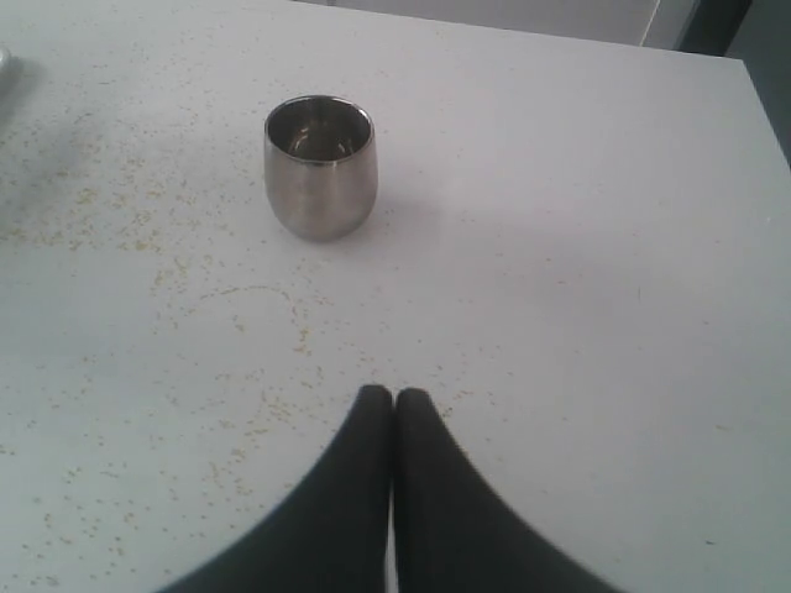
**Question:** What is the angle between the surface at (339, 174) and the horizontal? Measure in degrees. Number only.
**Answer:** 84

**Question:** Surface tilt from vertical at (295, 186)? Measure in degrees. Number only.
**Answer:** 2

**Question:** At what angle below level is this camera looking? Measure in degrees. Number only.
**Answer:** 53

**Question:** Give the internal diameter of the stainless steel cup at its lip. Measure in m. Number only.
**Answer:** 0.06

